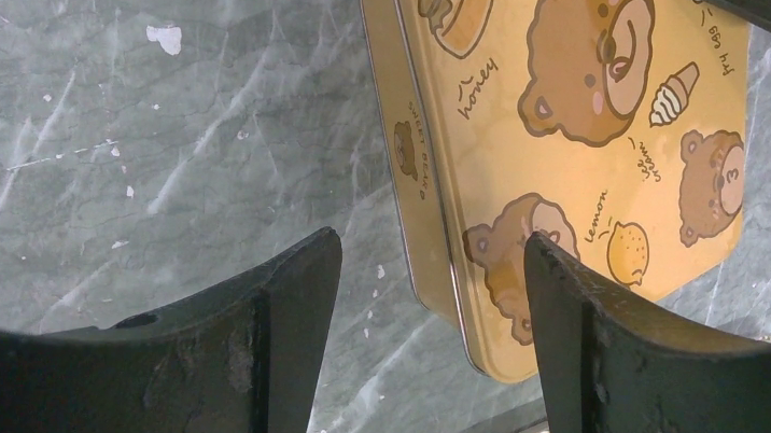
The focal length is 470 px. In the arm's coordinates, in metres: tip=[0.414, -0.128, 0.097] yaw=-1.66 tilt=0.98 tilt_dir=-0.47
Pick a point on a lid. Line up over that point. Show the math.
Lid: pixel (579, 66)
Going straight down, the gripper lands at: (353, 217)
Gap right in the image: about 0.073 m
Gap up in the image: about 0.066 m
Image right, in the arm's axes = (cos(yaw), sin(yaw)) = (cos(-1.66), sin(-1.66)) = (-0.089, -0.996)
Image up, in the arm's axes = (-sin(yaw), cos(yaw)) = (0.996, -0.089)
Move = gap right * image right + gap up * image up = 0.073 * (-0.089, -0.996) + 0.066 * (0.996, -0.089) = (0.059, -0.079) m
Target = tip + move = (0.414, -0.128) + (0.059, -0.079) = (0.473, -0.207) m
Distance to move = sqrt(0.059^2 + (-0.079)^2) = 0.099 m
Lined up already (within 0.02 m)? 0.099 >= 0.02, so no
